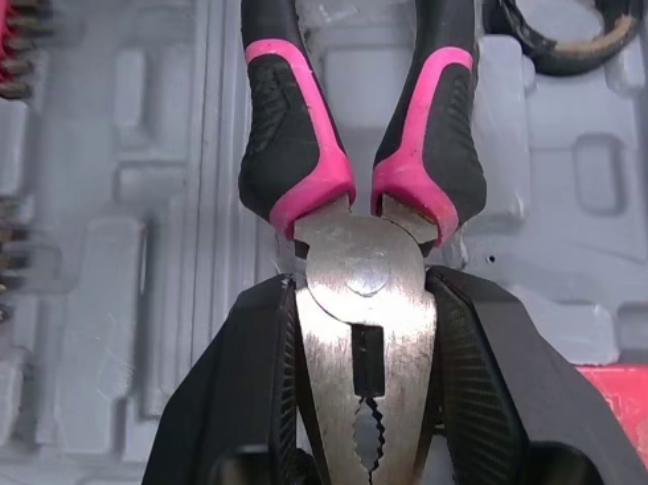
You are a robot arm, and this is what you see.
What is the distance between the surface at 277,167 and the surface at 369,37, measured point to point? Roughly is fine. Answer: Roughly 79 millimeters
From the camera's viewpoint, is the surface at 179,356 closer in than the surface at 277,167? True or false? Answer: False
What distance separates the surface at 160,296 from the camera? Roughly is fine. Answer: Roughly 140 millimeters
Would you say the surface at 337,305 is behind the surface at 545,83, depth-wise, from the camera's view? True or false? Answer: False
